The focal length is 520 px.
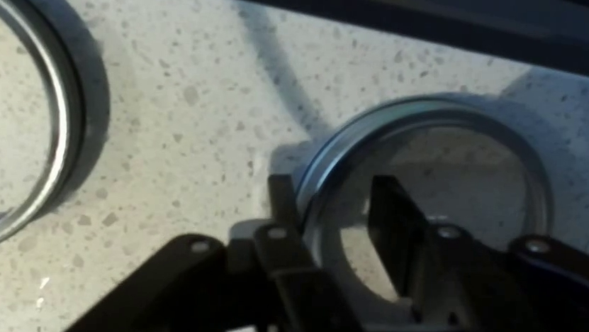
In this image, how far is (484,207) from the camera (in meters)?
0.197

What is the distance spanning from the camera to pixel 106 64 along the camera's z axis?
0.154 metres

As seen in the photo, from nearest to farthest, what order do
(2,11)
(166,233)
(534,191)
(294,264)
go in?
(294,264), (2,11), (166,233), (534,191)

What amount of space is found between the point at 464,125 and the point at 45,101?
0.136 metres

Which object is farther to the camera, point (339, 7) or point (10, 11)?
point (339, 7)

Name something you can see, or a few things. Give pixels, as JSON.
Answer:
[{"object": "metal ring", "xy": [424, 113]}]

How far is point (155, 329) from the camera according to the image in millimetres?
94

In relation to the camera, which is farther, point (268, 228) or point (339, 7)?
point (339, 7)

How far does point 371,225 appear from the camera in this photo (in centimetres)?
17.5

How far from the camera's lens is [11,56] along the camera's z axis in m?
0.147

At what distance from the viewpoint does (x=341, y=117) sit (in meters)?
0.175

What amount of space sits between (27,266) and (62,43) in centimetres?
7.5

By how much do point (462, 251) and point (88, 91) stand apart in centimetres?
11.4

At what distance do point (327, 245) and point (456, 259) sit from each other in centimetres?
7.5

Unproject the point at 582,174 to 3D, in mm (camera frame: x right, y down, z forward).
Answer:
(103, 3, 202)

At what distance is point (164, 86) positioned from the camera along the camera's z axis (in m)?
0.160

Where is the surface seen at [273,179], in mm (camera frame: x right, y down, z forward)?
(-7, 4, 161)

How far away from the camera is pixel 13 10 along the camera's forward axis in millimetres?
132
